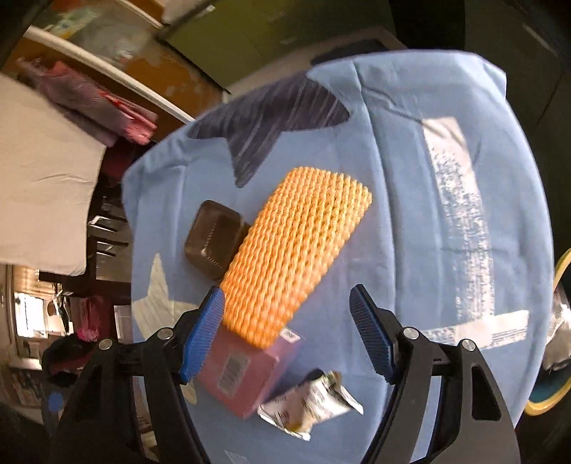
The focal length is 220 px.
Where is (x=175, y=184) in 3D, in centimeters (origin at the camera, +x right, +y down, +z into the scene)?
(-16.6, -7.9, 30.2)

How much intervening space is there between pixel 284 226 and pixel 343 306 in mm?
80

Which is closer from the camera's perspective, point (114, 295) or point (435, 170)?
point (435, 170)

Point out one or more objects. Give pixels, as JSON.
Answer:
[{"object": "yellow-rimmed bin", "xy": [557, 357]}]

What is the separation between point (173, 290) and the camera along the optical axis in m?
0.266

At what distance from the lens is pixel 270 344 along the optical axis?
0.436 ft

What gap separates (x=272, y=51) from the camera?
3.716ft

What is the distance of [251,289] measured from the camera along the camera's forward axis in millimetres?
138

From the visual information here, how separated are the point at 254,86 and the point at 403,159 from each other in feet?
5.130

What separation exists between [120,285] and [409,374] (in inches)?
67.82

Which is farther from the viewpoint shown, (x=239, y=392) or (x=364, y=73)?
(x=364, y=73)

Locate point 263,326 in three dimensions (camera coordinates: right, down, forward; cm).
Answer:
(-1.2, 5.7, 13.0)

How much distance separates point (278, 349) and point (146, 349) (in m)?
0.101

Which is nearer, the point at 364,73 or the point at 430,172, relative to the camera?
the point at 430,172

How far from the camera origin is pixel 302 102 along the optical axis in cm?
20.6

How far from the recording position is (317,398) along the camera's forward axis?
0.123 metres

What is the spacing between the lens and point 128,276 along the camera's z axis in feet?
5.774

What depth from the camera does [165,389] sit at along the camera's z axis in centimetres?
4.6
